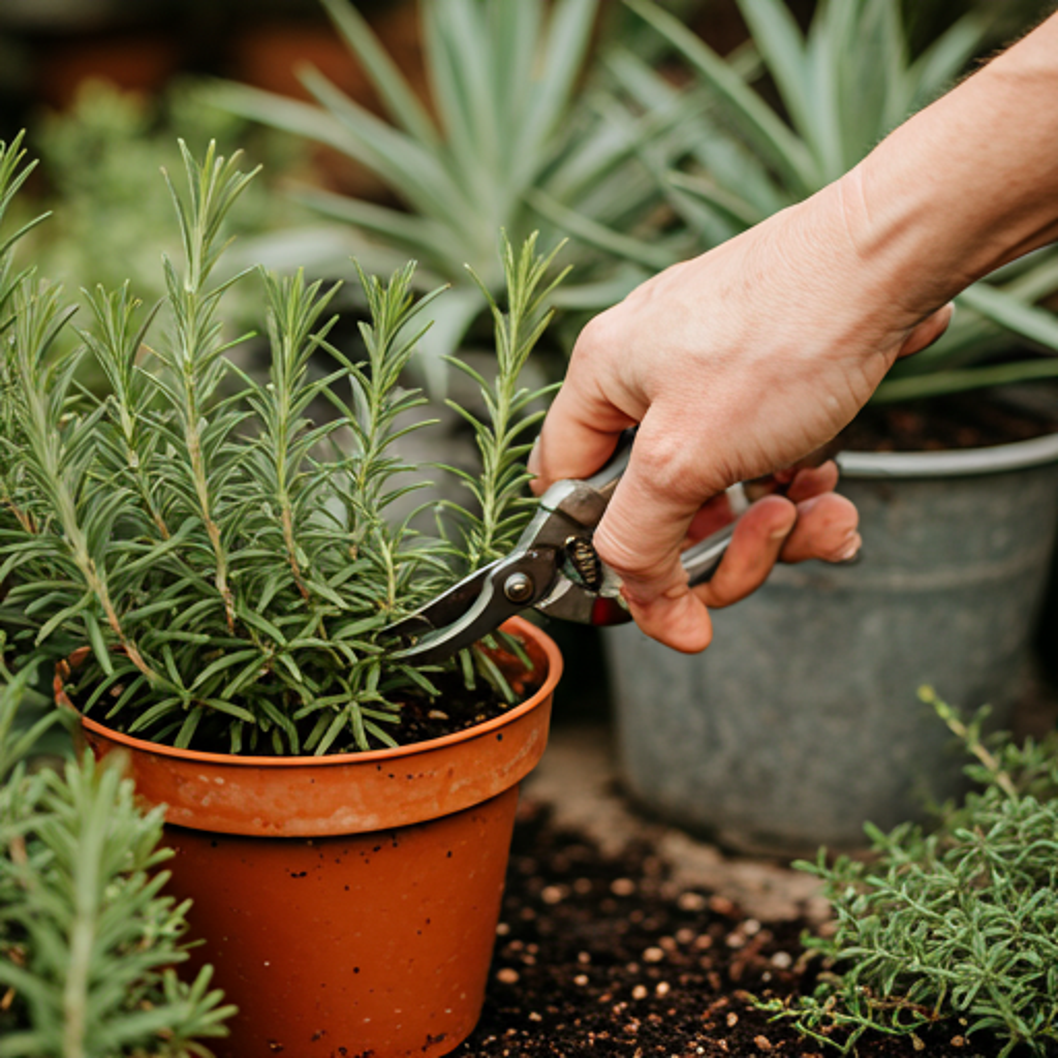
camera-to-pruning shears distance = 0.590 m
